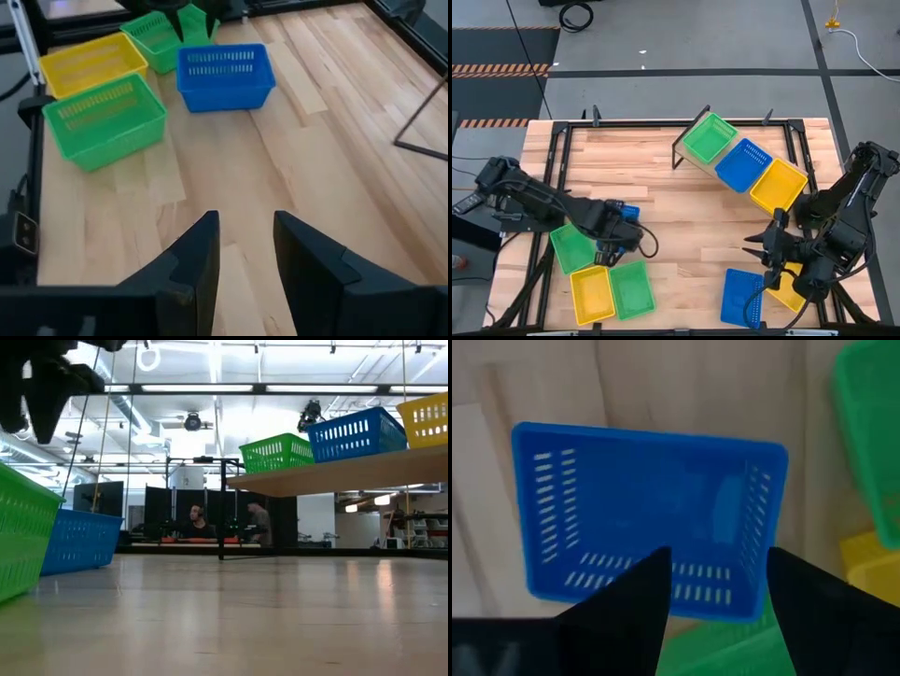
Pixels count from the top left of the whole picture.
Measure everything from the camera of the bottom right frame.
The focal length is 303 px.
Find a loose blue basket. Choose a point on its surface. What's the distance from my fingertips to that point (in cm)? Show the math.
Where the fingertips would meet: at (724, 563), depth: about 11.0 cm
Loose blue basket: at (643, 508), depth: about 22.6 cm
Ahead = object depth - fingertip depth = 22.6 - 11.0 = 11.6 cm
Right of the fingertips: about -5.0 cm
Down from the fingertips: about -2.1 cm
Straight-line distance = sqrt(ahead^2 + right^2 + down^2) = sqrt(11.6^2 + (-5.0)^2 + (-2.1)^2) = 12.8 cm
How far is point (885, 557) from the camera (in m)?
0.172
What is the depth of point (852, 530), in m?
0.224
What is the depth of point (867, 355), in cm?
19.0
